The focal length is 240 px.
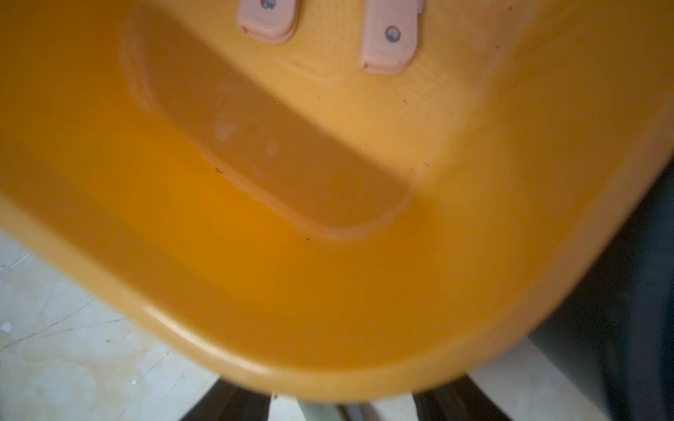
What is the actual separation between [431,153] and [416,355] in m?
0.079

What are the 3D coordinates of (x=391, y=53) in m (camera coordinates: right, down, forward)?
(0.021, -0.056, 0.092)

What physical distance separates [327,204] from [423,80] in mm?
64

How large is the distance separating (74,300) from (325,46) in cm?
16.2

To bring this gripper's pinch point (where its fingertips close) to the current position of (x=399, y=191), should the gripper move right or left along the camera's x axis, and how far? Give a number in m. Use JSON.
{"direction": "right", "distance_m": 0.026}

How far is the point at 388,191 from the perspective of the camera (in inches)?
4.01

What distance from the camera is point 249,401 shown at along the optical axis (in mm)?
64

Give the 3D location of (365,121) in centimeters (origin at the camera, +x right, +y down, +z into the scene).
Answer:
(1.2, -3.5, 10.1)

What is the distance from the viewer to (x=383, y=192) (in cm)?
10.2

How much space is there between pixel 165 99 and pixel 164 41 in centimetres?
2.3

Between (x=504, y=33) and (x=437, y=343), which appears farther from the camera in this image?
(x=504, y=33)

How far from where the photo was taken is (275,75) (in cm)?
10.2

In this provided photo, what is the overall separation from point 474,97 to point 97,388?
0.216 m

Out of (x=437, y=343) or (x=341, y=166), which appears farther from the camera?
(x=341, y=166)

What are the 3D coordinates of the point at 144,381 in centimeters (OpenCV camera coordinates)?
(-9.4, 7.9, 11.4)

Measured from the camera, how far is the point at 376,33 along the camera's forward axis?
0.303ft

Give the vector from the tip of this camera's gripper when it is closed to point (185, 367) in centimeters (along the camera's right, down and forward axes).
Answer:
(-7.3, 2.1, 1.8)

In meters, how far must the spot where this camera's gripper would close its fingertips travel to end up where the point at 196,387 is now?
0.077

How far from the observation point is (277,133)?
0.339 ft

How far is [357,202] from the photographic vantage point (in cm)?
10.3

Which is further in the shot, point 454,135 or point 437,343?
point 454,135

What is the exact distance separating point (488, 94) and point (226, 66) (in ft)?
0.364

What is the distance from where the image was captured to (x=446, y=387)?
0.205ft

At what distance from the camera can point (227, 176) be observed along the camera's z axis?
100 millimetres

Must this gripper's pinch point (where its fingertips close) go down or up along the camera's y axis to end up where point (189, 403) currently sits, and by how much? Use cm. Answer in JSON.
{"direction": "down", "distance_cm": 3.8}
